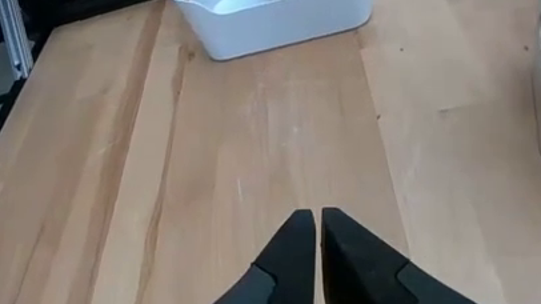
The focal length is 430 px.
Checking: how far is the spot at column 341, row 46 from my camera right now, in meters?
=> Roughly 0.426 m.
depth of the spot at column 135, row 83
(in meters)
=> The camera is 0.486 m from the spot at column 135, row 83.
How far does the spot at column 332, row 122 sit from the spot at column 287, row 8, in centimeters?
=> They're about 12.9 cm apart.
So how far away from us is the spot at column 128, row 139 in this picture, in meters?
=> I'd estimate 0.429 m.
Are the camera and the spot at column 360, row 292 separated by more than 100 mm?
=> no
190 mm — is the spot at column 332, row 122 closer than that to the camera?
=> no
